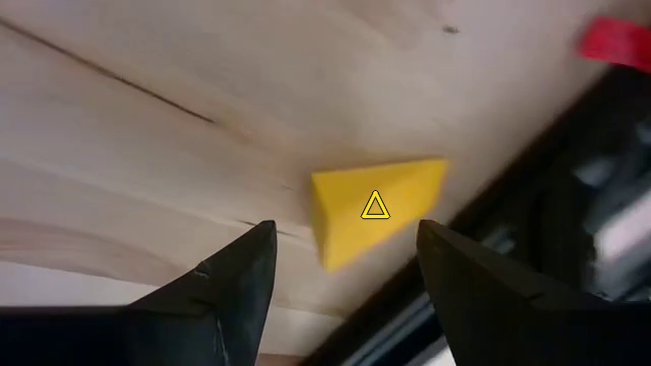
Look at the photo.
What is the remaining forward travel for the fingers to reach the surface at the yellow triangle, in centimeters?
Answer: 2.1 centimetres
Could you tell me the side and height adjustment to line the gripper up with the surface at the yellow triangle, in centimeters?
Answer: right: 0.9 centimetres, then up: 0.2 centimetres
